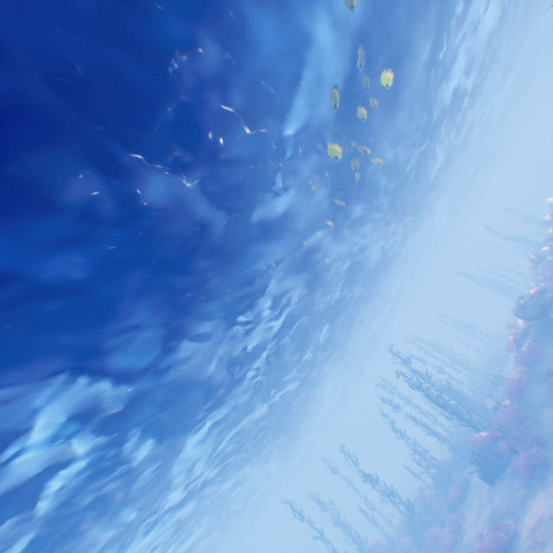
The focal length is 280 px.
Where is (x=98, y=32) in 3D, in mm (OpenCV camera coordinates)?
(-3010, -4138, 4688)

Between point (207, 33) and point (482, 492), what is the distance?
2341 cm

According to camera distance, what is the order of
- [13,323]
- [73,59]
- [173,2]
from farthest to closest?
[13,323] → [173,2] → [73,59]

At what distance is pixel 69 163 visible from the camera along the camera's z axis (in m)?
5.26

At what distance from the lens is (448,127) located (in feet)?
66.6

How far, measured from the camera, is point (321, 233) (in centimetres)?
1402

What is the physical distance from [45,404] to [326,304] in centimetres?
1571

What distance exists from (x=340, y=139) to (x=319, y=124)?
1.78 meters

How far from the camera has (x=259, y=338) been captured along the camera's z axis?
1460 centimetres

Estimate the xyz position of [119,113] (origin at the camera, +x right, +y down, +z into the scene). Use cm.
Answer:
(-309, -321, 545)

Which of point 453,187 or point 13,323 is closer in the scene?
point 13,323

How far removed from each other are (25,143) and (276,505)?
73.2 meters

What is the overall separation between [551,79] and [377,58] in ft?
208

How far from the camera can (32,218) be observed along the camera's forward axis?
5.25 m

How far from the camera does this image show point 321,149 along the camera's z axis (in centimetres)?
1066

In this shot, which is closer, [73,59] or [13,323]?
[73,59]

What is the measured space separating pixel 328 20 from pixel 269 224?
6.25 metres

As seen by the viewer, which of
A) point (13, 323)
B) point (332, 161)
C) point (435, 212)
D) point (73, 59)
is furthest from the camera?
point (435, 212)

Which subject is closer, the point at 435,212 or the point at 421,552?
the point at 421,552

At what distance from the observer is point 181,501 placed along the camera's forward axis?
17672 millimetres

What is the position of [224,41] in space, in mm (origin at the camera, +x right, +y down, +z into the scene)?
(-1174, -5286, 6207)

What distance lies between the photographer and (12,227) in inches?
201

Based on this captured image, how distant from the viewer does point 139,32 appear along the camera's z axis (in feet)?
16.6
